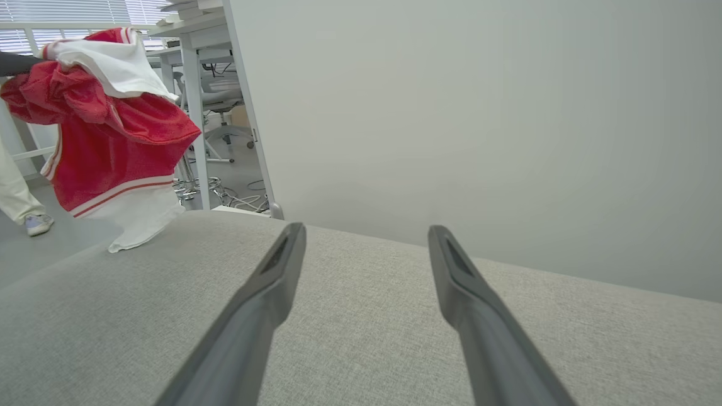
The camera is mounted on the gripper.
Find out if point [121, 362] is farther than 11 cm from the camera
Yes
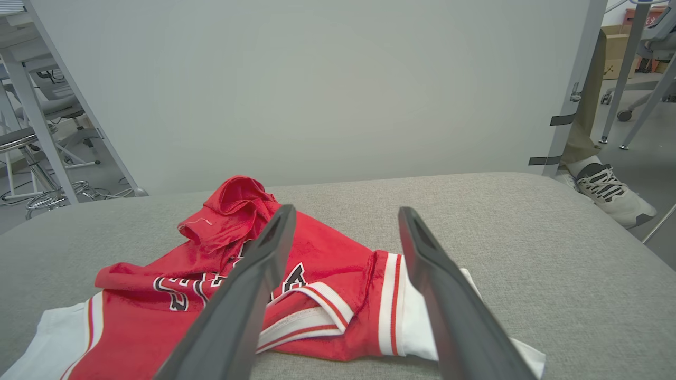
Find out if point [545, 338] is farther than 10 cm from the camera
Yes
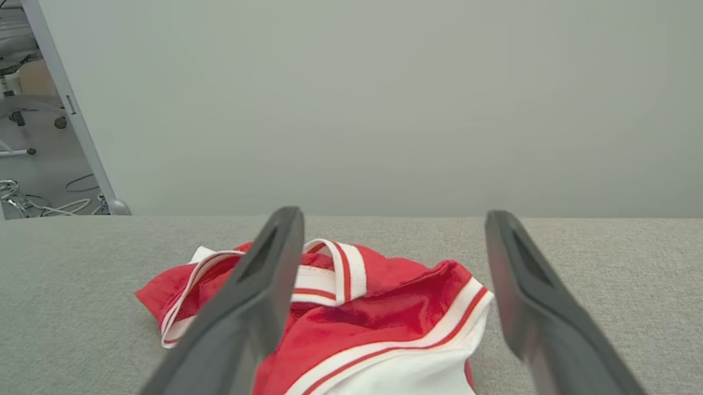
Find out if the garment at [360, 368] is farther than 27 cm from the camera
No
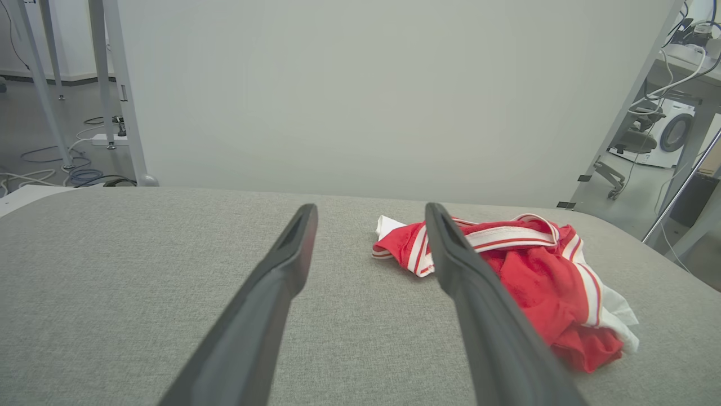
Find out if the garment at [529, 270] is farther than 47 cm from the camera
No
